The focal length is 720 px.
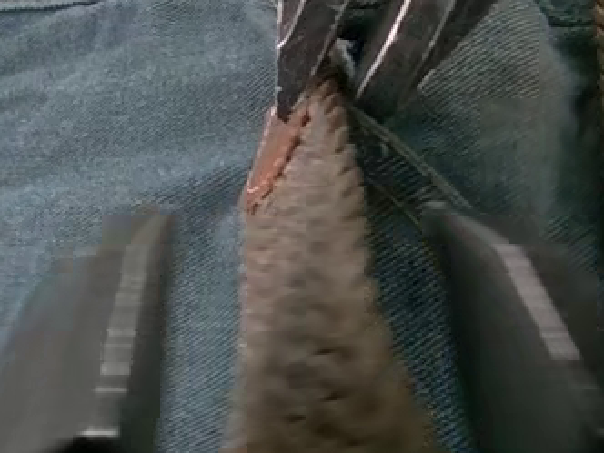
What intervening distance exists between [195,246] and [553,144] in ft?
0.289

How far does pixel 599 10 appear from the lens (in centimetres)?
15.0

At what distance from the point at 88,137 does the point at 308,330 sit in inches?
5.63

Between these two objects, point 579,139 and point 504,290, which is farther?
point 579,139

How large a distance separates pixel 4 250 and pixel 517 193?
13.6cm

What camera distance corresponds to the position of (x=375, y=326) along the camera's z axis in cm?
8.0

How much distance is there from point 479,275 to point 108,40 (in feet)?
0.564

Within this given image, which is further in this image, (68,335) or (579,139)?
(579,139)

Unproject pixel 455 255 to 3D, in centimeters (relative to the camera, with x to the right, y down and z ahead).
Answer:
(1.9, 0.4, 9.1)

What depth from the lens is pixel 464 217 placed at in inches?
3.69

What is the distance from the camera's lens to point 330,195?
0.312 ft

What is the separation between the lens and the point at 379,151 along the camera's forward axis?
0.385 ft

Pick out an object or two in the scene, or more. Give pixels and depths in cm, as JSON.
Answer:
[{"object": "braided belt", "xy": [302, 348], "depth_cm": 8.4}]

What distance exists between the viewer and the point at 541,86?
147mm

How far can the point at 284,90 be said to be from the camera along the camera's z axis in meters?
0.121

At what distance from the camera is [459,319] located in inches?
3.61

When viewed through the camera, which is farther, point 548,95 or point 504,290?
point 548,95

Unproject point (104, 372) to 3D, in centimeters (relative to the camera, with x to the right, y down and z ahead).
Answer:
(-1.7, 1.2, 6.1)
